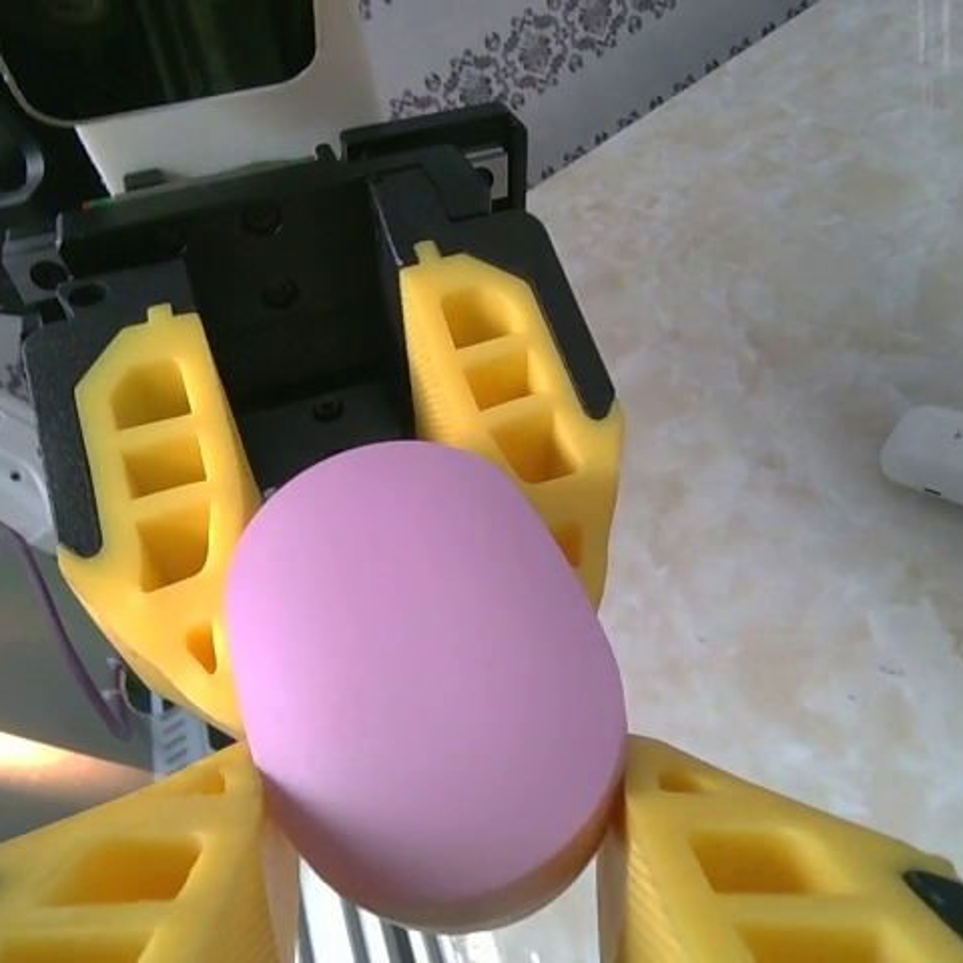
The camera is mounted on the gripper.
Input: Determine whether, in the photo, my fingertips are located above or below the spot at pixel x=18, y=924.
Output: above
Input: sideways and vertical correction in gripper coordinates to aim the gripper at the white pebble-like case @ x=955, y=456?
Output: right 24.1 centimetres, then down 7.3 centimetres
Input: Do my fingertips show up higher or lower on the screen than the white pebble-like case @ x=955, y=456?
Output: lower
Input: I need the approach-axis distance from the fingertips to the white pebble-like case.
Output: 26.8 centimetres
